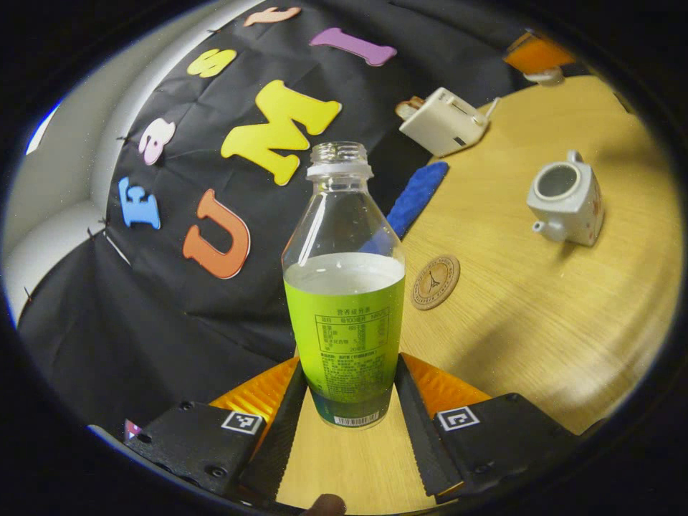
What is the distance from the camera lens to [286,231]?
0.68 meters

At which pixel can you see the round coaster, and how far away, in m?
[435, 282], 0.301 m

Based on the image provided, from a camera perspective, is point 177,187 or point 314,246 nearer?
point 314,246

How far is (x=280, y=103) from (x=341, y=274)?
75.7cm

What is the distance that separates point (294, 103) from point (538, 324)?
2.662ft

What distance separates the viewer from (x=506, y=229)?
0.759ft

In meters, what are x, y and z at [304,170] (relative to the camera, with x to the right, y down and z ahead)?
(-0.116, -0.293, 0.628)

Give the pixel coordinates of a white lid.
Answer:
(544,75)

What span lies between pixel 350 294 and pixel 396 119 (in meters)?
0.71

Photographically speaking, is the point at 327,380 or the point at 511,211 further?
the point at 511,211

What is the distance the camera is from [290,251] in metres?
0.11

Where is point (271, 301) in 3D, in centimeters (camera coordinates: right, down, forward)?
(-24.9, 16.9, 75.0)

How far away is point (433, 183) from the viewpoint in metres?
0.47

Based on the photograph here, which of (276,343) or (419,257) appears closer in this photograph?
(419,257)

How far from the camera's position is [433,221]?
0.41 metres

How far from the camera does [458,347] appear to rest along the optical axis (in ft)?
0.65

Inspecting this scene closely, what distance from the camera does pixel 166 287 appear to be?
0.73 m

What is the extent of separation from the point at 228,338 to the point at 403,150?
96.8cm

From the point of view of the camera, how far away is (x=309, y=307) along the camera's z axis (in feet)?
0.32

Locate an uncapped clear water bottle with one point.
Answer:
(345,287)

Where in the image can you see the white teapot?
(565,201)
